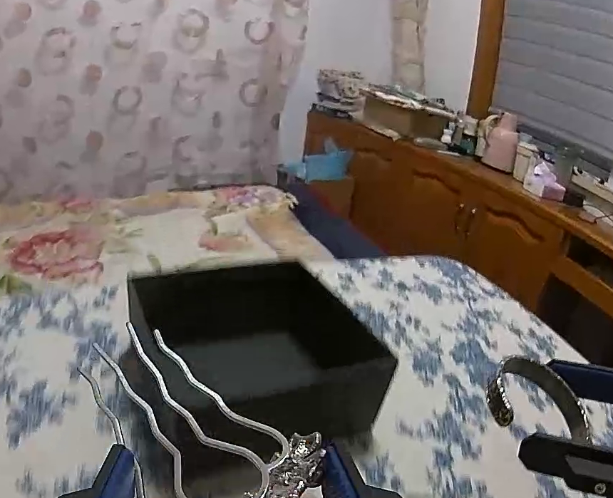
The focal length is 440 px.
Operator: At what distance from the camera does the black box at (266, 350) appear?
Robot: 0.3 metres.
Operator: Tell me if the surface at (473, 73) is beyond 1 metre from the camera.
Options: No | Yes
Robot: Yes
Operator: camera to the surface at (358, 69) longer than camera to the surface at (560, 333)?
Options: Yes | No
Robot: Yes
Operator: Report the depth value at the surface at (231, 170).
Options: 2.2 metres | 4.4 metres
Robot: 2.2 metres
Operator: How far into the scene is the surface at (440, 217), counting from the camera?
Options: 1.7 metres | 3.0 metres
Robot: 1.7 metres
Operator: I'm wondering how far the black box at (266, 350) is from the surface at (231, 170).
Options: 4.0 metres | 7.8 metres | 2.0 metres | 1.0 metres
Robot: 2.0 metres
Operator: camera to the surface at (462, 299) distance pls
Options: 0.2 metres | 0.5 metres
Robot: 0.5 metres
Operator: How far does the surface at (130, 414) lie from the point of view of this shot?
Options: 0.2 metres | 0.5 metres | 0.1 metres
Robot: 0.2 metres
